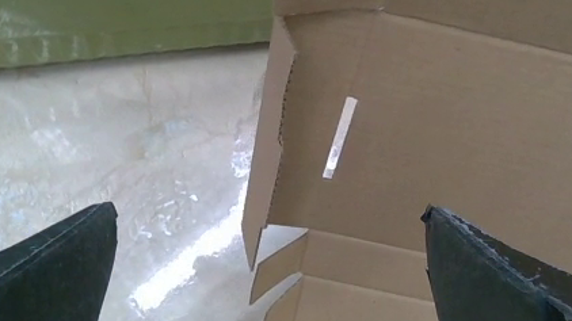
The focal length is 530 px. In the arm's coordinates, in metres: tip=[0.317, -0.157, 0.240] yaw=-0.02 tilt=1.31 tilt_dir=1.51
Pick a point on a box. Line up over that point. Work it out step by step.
Box: at (546, 110)
Going straight down, the gripper lands at: (217, 316)
Gap right in the picture: about 0.117 m
Gap up in the picture: about 0.058 m
Picture right, in the arm's axes = (cos(yaw), sin(yaw)) = (cos(-0.02), sin(-0.02)) = (1.000, -0.020)
Picture up, in the arm's axes = (-sin(yaw), cos(yaw)) = (0.020, 1.000)
Move = gap right * picture right + gap up * picture up = 0.117 * (1.000, -0.020) + 0.058 * (0.020, 1.000) = (0.118, 0.056) m
Goal = tip + move = (0.317, -0.157) + (0.118, 0.056) = (0.435, -0.101) m
Distance to move = sqrt(0.118^2 + 0.056^2) = 0.131 m
Lined up before moving (within 0.02 m)? 0.131 >= 0.02, so no
